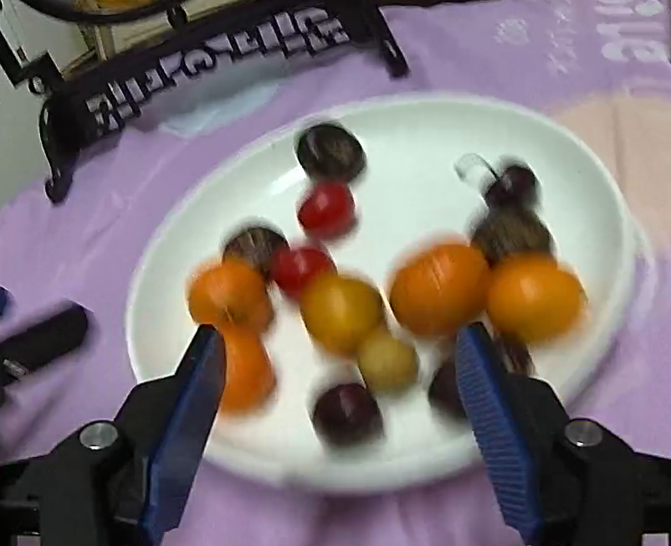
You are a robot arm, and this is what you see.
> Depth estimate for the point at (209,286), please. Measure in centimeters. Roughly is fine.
24
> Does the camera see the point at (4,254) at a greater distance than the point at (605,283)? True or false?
True.
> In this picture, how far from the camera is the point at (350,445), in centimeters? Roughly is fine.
19
